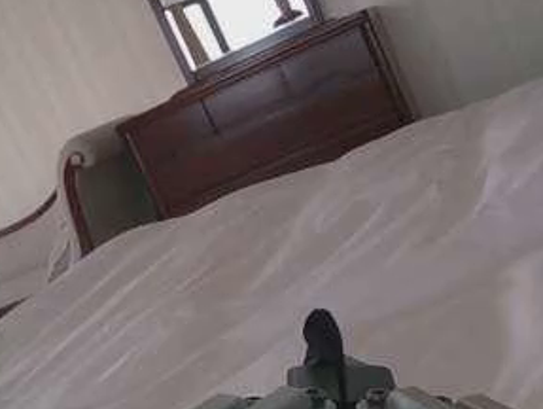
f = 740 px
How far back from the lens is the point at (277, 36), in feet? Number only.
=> 11
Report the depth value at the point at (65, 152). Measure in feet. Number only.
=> 10
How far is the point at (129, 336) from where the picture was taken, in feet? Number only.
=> 3
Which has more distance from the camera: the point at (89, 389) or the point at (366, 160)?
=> point at (366, 160)
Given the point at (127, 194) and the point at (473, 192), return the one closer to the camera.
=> point at (473, 192)
